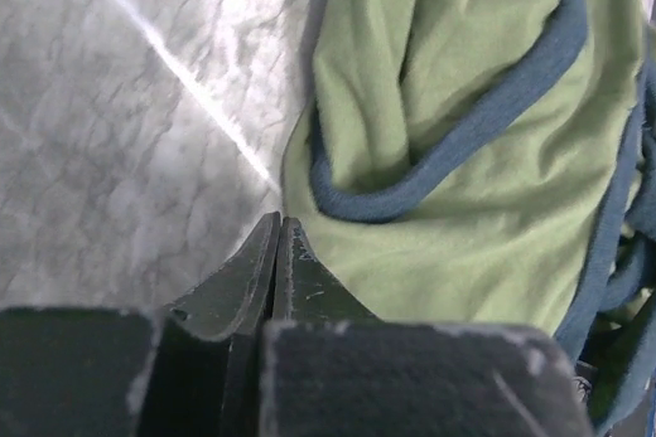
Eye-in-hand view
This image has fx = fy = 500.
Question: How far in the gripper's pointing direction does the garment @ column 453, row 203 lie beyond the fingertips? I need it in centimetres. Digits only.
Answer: 2.2

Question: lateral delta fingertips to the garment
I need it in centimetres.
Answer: right: 6.0

